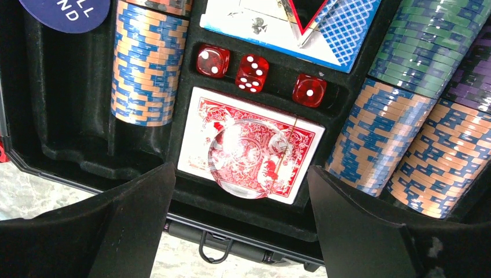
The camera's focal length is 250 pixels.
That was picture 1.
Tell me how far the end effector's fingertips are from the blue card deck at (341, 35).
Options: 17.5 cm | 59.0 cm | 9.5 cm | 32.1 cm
9.5 cm
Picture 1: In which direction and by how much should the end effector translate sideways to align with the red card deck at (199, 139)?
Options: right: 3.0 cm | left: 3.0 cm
left: 3.0 cm
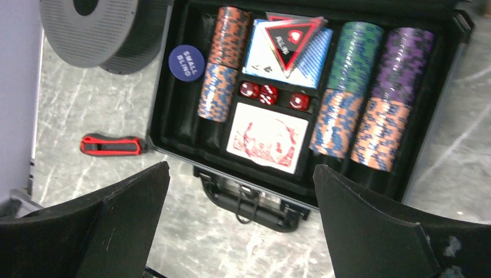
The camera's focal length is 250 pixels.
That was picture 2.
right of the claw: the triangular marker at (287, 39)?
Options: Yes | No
Yes
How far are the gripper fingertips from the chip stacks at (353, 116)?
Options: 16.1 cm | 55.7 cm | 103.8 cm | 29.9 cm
16.1 cm
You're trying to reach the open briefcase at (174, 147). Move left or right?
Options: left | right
left
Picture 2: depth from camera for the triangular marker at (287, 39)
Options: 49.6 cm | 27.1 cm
27.1 cm
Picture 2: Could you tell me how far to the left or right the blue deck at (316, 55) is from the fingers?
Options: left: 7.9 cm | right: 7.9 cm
right: 7.9 cm
